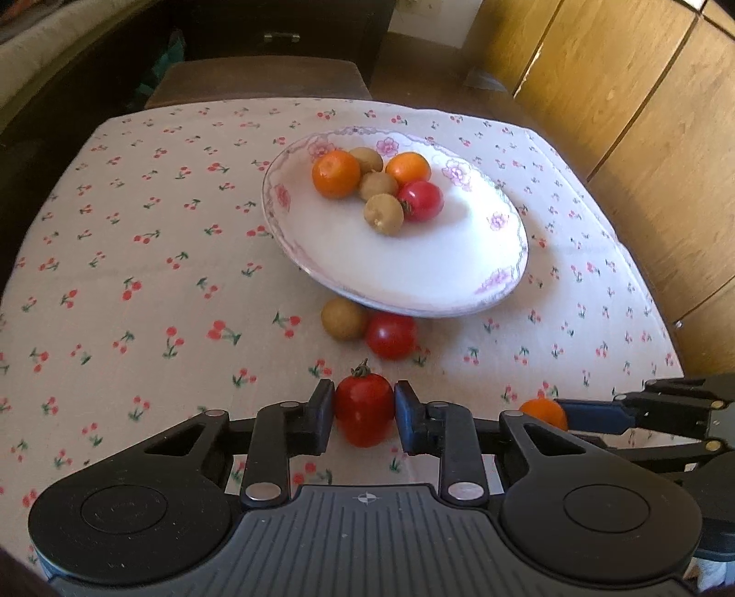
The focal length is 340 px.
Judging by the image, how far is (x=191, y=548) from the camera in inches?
1.63

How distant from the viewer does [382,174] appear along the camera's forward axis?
0.23 metres

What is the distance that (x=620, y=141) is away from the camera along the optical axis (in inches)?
22.58

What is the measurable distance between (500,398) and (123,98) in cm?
65.7

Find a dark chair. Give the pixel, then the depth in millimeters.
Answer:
(257, 78), 344 millimeters

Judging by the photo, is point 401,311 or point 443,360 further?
point 443,360

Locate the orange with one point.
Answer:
(542, 411)

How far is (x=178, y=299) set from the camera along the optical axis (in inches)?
7.05

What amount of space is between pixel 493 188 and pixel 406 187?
0.08 m

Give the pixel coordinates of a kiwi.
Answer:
[343,318]

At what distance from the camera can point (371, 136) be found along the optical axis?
0.26 metres

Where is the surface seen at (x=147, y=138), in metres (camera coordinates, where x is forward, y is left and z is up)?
(0.253, 0.212, 0.167)

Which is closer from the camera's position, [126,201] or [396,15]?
[126,201]

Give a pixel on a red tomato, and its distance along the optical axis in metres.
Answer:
(391,335), 0.178 metres

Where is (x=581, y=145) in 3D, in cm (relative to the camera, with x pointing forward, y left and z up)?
(69.6, -56.4, 43.2)

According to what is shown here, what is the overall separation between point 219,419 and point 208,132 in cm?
29.3

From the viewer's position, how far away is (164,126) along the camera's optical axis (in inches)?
10.50

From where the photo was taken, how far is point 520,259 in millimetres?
211

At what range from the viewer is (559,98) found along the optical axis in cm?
71.5

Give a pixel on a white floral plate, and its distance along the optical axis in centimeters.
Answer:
(414, 276), 21.9 centimeters

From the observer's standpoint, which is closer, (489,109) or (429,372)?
(429,372)

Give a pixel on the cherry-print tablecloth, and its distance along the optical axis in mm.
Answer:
[138, 276], 179 mm

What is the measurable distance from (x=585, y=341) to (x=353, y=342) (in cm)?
18.9
